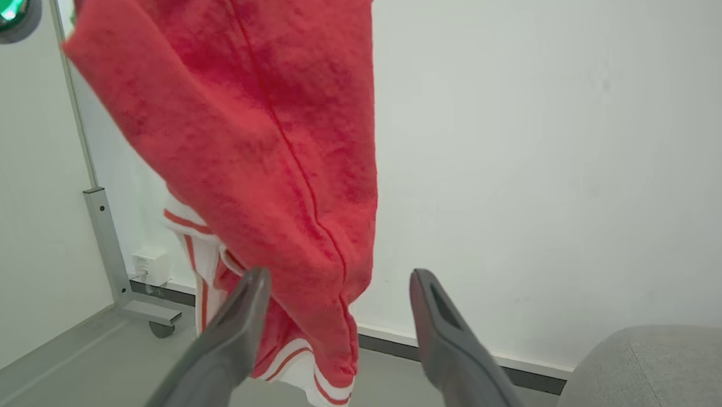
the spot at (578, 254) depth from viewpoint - 63.5 cm
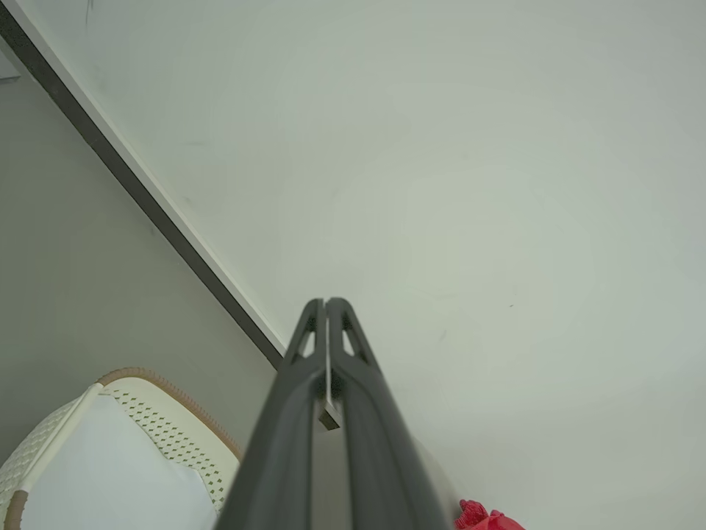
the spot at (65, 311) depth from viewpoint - 48.7 cm
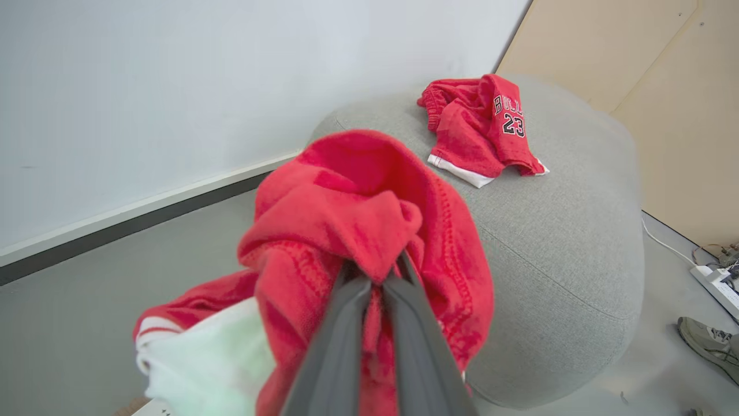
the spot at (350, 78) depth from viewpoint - 75.0 cm
